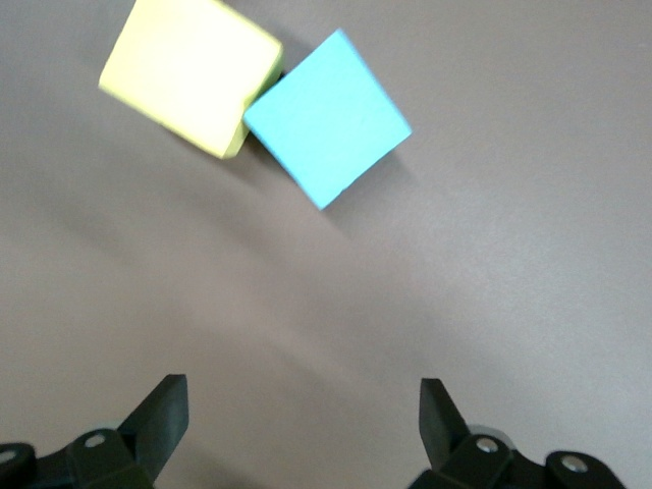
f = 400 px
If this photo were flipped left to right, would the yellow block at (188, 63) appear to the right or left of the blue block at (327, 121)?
Right.
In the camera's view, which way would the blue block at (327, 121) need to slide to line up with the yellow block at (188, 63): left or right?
Left.
